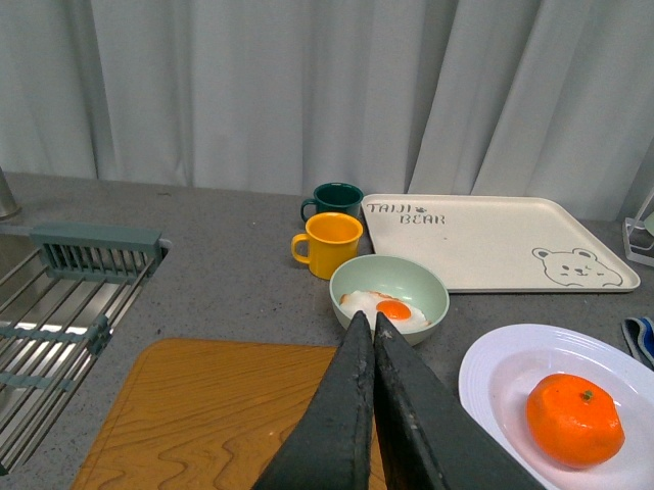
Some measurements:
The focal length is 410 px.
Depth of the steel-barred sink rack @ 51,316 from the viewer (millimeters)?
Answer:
Approximately 562 millimeters.
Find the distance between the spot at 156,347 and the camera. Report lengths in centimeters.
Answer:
Depth: 43.1 centimeters.
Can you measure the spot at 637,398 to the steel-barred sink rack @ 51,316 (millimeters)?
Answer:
It comes to 707 millimeters.
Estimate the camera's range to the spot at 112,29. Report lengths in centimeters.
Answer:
The camera is 61.1 centimeters from the spot at 112,29.
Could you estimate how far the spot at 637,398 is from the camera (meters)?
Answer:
About 0.393 meters.
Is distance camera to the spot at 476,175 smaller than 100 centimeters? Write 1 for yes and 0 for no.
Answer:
1
